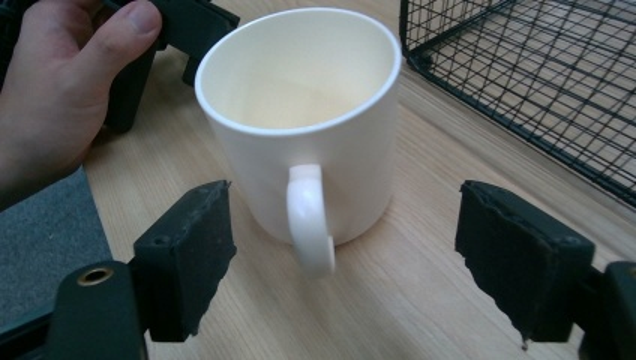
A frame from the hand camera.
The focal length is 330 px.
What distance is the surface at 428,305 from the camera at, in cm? about 15.3 centimeters
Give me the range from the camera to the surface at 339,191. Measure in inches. about 5.2 inches
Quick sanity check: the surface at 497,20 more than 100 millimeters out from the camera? yes
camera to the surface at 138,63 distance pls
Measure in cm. about 22.6 centimeters
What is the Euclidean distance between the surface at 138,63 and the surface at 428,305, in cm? about 23.7 centimeters
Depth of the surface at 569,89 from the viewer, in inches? about 8.8 inches
